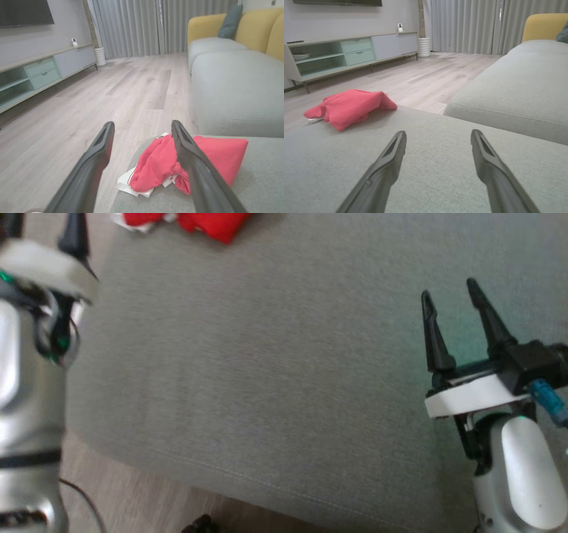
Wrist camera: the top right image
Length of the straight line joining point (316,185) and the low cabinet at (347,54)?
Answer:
Best guess: 2.23 m.
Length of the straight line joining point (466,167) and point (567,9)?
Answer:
Best guess: 3.70 m.
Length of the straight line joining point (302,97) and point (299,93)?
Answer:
Best guess: 0.18 m.
